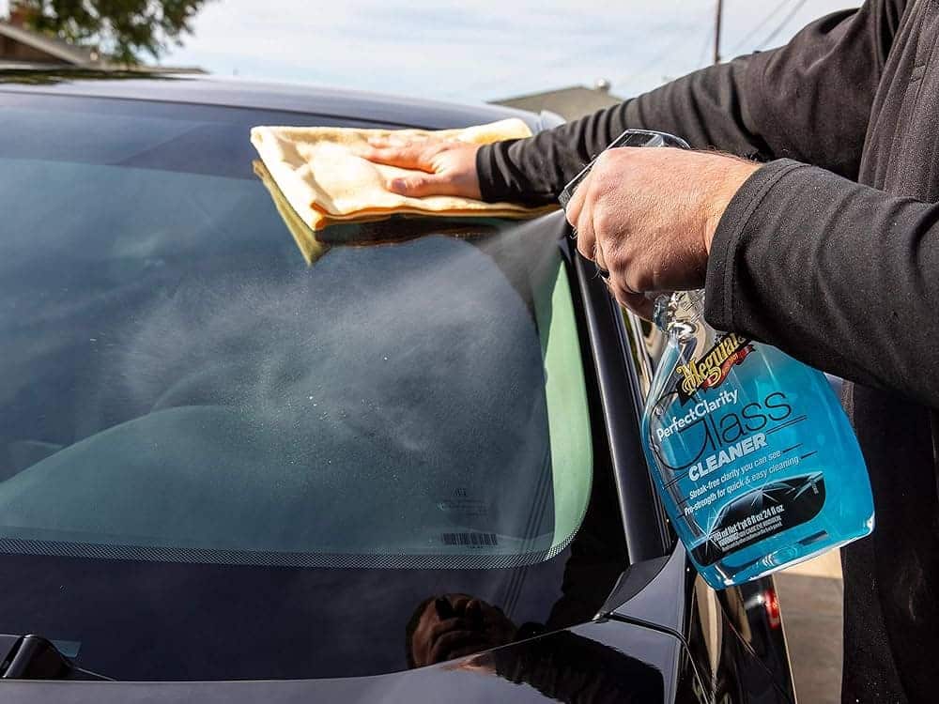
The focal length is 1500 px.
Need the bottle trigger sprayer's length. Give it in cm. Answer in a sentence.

Along its longest axis, the bottle trigger sprayer measures 28 cm.

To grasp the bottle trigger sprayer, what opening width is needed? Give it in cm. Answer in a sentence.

The width of the bottle trigger sprayer is 12 cm.

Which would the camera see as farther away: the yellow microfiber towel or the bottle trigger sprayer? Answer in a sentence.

Between the yellow microfiber towel and the bottle trigger sprayer, the more distant from the lens is the yellow microfiber towel.

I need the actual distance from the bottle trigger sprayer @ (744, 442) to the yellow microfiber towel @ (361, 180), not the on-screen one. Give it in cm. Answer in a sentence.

The distance of the bottle trigger sprayer @ (744, 442) from the yellow microfiber towel @ (361, 180) is about 40 cm.

